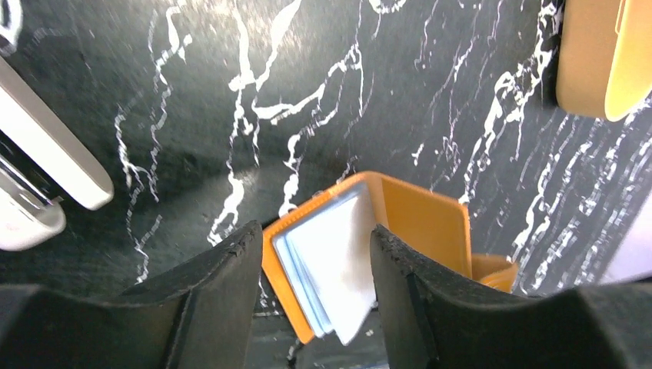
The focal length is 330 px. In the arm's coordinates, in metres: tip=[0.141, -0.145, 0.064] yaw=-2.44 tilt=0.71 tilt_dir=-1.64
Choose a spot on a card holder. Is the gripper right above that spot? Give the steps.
Card holder: at (424, 217)
Going straight down, the gripper lands at: (269, 189)
Offset right in the picture: about 0.077 m
Offset up in the picture: about -0.017 m
Picture right, in the arm's axes = (cos(yaw), sin(yaw)) = (cos(-2.44), sin(-2.44)) = (-0.764, -0.645)
Picture up, in the arm's axes = (-sin(yaw), cos(yaw)) = (0.645, -0.764)
Move = offset right * picture right + offset up * picture up = 0.077 * (-0.764, -0.645) + (-0.017) * (0.645, -0.764) = (-0.070, -0.037) m
New position = tip + move = (0.141, -0.145) + (-0.070, -0.037) = (0.071, -0.182) m
Length of the move = sqrt((-0.070)^2 + (-0.037)^2) = 0.079 m
Lined up (within 0.02 m)? 0.079 >= 0.02, so no
